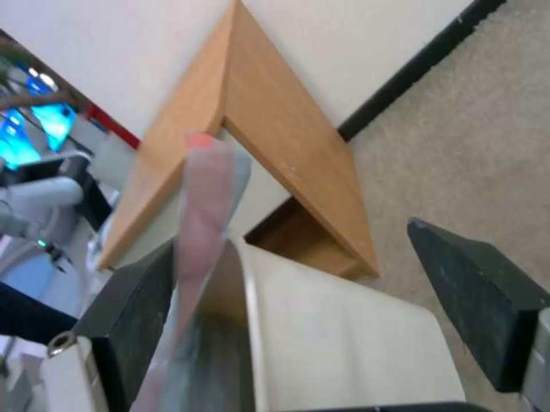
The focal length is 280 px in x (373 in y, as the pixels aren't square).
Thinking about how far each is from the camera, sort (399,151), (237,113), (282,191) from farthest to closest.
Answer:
(399,151)
(282,191)
(237,113)

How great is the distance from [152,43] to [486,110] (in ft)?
2.554

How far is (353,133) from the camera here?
2.845 feet

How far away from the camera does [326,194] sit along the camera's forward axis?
564mm

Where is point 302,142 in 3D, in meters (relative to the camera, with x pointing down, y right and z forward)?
(-0.098, 0.053, 0.566)

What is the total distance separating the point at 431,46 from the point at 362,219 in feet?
1.339

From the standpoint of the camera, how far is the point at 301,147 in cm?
55.1

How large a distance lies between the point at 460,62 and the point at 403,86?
0.140 m

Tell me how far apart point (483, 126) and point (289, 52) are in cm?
46.5

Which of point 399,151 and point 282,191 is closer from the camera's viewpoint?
point 282,191

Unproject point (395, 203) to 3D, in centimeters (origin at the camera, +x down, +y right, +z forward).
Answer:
(-0.7, 29.3, 68.5)

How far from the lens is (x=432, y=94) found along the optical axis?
0.732 metres

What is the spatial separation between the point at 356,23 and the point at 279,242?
473 mm

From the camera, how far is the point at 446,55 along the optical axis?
0.750 m

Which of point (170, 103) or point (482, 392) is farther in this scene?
point (170, 103)

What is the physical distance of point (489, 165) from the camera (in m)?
0.569

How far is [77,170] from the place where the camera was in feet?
5.804

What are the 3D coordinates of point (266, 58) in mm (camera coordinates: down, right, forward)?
(-236, -19, 590)

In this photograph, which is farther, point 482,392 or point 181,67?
point 181,67

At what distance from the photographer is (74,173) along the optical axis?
175.3cm

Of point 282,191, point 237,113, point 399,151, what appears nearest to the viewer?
point 237,113

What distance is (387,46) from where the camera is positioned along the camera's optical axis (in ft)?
2.431

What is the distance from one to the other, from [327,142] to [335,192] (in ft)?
0.438
